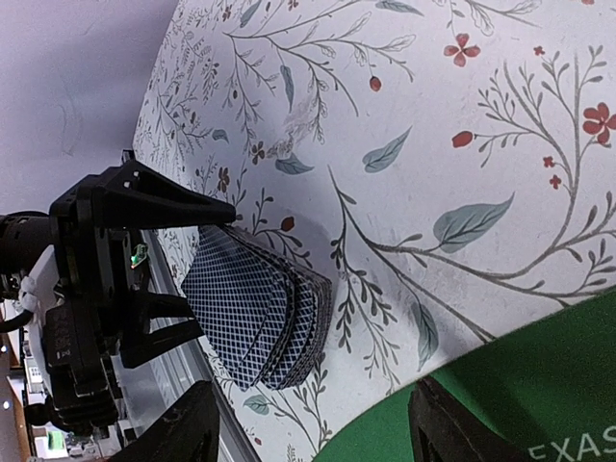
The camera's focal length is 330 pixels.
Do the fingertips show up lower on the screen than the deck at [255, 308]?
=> Yes.
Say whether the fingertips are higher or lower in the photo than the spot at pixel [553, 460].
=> In the photo, the fingertips appear higher than the spot at pixel [553, 460].
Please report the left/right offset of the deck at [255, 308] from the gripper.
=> 2.6 centimeters left to line up with the deck at [255, 308].
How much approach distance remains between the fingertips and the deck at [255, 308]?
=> Roughly 5.6 centimeters.
